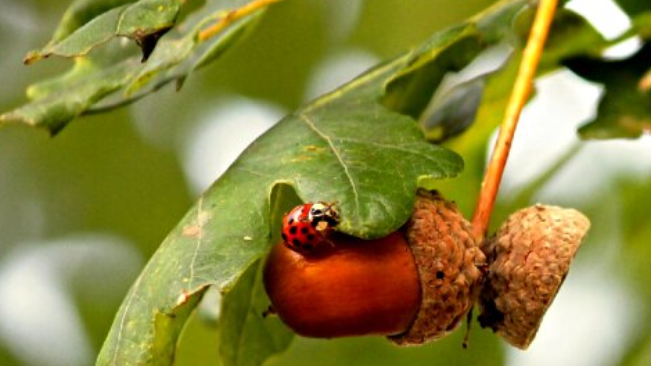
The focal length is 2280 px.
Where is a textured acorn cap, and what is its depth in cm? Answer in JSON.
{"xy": [441, 268], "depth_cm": 24.1}
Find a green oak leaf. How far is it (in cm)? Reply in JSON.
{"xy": [175, 33], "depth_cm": 26.1}
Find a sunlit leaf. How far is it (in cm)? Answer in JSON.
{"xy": [241, 222], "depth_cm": 23.2}
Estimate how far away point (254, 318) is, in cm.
26.6
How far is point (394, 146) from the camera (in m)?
0.243
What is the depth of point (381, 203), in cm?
23.5
